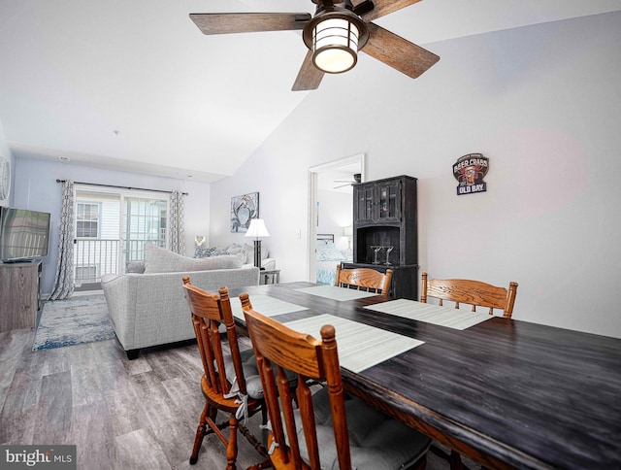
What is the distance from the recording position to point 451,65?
282 centimetres

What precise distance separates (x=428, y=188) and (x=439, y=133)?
0.54m

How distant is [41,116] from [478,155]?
5.37 metres

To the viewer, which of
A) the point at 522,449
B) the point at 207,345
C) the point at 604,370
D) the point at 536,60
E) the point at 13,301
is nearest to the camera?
the point at 522,449

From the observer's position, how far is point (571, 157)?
2.16 meters

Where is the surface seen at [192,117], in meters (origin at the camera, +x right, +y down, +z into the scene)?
(-1.83, -1.81, 4.61)

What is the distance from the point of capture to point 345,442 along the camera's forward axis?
27.2 inches

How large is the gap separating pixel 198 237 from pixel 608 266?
6.77 m

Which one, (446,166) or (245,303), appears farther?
(446,166)

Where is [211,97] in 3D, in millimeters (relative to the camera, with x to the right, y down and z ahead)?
(-1419, -1959, 4242)

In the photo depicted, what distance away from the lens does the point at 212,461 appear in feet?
4.77

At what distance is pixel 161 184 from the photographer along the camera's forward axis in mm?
6590

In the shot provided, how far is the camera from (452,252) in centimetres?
281

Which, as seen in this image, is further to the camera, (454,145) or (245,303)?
(454,145)

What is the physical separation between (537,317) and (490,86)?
194 cm

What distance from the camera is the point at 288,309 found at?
4.86ft

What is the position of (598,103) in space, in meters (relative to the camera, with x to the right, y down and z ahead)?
(1.99, -0.91, 2.06)

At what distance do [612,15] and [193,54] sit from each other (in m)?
3.81

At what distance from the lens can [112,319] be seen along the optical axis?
312cm

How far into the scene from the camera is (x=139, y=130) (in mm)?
4656

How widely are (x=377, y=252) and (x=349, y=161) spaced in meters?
1.27

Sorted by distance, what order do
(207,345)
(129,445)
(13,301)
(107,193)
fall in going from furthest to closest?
(107,193)
(13,301)
(129,445)
(207,345)
